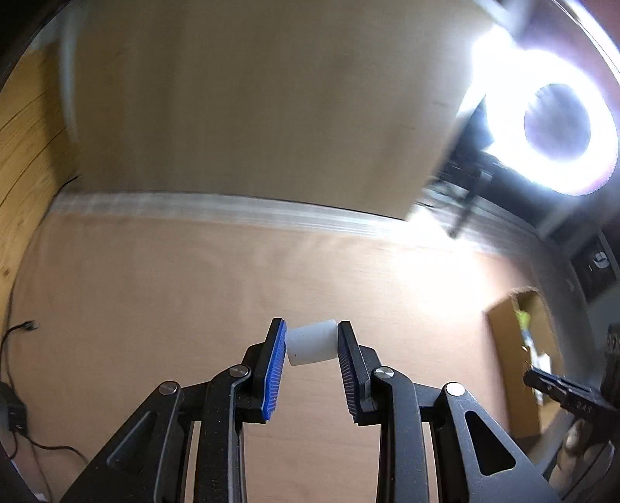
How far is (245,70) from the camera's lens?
0.640ft

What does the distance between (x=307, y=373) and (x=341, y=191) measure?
0.25 metres

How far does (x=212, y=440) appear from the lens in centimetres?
4.5

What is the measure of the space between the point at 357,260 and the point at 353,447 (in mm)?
237

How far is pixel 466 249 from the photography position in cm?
43.7

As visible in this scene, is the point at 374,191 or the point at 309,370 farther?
the point at 374,191

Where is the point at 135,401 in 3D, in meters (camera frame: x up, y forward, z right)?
(-0.136, 0.155, -0.170)

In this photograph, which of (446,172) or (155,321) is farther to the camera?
(446,172)

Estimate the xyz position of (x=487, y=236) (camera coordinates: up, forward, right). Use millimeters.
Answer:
(69, 512, 476)

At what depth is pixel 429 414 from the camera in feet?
0.20

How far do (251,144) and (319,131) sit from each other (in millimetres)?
87

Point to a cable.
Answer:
(23, 329)

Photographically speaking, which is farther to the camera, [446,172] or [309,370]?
[446,172]

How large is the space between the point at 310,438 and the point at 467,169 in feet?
1.68

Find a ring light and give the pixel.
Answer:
[554,120]

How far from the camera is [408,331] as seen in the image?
0.28 metres

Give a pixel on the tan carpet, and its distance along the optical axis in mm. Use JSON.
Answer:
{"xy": [194, 290], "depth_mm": 238}

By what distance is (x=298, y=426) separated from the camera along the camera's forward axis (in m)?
0.19

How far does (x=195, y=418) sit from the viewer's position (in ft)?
0.20

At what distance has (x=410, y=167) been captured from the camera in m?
0.32

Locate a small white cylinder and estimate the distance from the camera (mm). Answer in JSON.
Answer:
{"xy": [311, 347], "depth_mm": 133}

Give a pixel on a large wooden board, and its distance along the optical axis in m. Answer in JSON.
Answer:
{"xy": [252, 108], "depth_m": 0.233}
